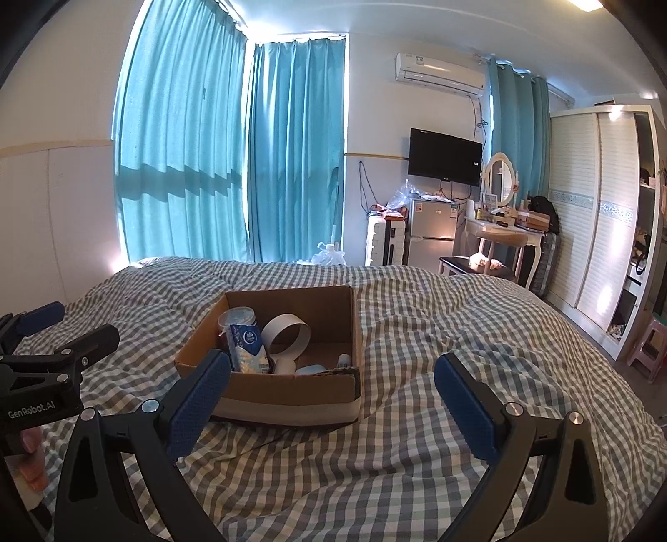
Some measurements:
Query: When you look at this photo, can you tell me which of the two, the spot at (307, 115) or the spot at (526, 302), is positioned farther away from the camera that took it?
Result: The spot at (307, 115)
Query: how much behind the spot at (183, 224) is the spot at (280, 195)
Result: 1.00 metres
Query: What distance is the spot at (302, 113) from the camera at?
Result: 2.03 metres
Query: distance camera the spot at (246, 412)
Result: 0.27 metres
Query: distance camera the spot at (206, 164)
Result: 1.48 metres
